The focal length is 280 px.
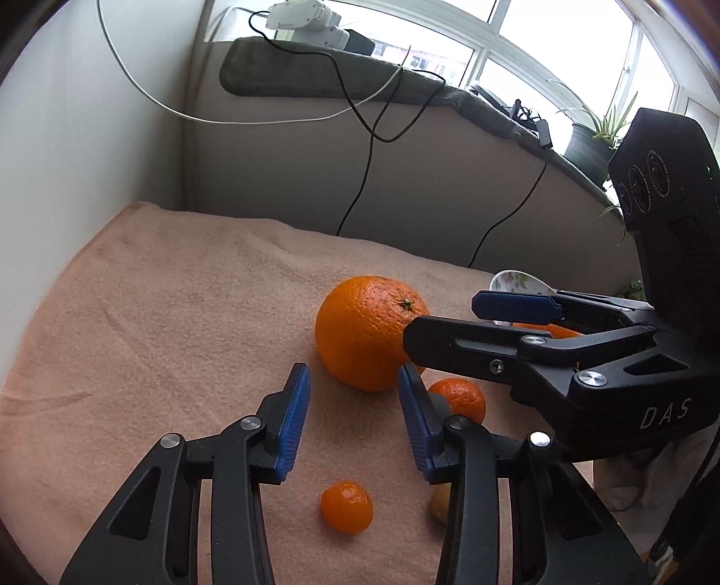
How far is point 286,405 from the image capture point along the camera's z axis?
0.269 ft

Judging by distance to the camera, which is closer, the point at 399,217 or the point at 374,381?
the point at 374,381

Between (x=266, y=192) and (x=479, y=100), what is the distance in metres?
0.336

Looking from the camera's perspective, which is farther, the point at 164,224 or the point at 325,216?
the point at 325,216

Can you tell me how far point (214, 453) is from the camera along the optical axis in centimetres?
6.3

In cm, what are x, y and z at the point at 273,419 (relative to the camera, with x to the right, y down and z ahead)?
(-2.4, 3.6, 7.5)

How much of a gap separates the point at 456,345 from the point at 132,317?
19.3cm

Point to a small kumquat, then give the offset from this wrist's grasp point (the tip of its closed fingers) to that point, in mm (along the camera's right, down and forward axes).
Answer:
(347, 506), offset (-3, 59, -31)

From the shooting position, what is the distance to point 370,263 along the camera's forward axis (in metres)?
0.251

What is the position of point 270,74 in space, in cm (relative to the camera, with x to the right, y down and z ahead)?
(-10.4, -27.8, 24.6)

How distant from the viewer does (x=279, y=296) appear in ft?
0.641

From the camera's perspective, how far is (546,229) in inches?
16.84

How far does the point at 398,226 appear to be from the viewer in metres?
0.411

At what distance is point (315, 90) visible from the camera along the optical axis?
0.877 feet

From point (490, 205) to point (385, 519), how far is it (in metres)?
0.439

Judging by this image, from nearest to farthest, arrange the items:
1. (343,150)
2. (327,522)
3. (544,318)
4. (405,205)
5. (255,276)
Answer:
(327,522) → (544,318) → (255,276) → (343,150) → (405,205)

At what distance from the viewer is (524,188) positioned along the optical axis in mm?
371

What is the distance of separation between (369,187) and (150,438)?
37.2cm
